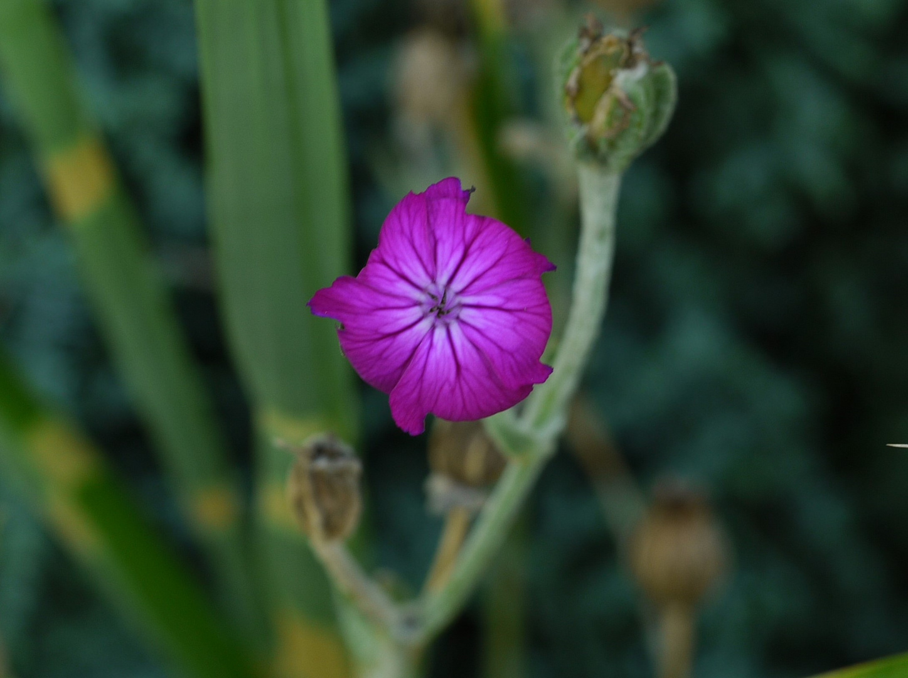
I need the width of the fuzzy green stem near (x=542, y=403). 0.4 centimetres.
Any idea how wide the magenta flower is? 2.3 centimetres.
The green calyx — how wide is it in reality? 1.2 centimetres.
